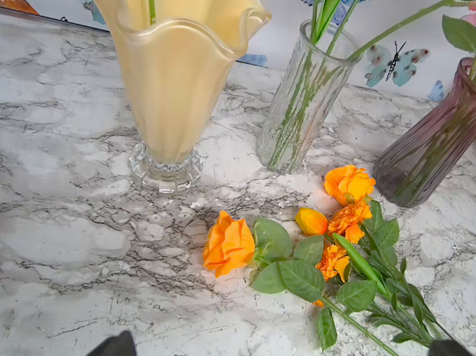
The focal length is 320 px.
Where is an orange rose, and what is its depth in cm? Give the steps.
Position in the image: (230, 240)
Endpoints: (207, 239), (252, 257)
Apparent size = sqrt((252 - 207)**2 + (257 - 239)**2) = 48 px
Actual size ~ 5.3 cm
Depth = focal length * actual size / apparent size = 320 * 5.3 / 48 = 35.3 cm
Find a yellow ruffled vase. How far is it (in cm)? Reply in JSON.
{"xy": [177, 55], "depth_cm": 23.8}
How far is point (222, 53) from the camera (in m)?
0.240
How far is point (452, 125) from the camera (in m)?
0.409
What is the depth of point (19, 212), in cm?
32.6
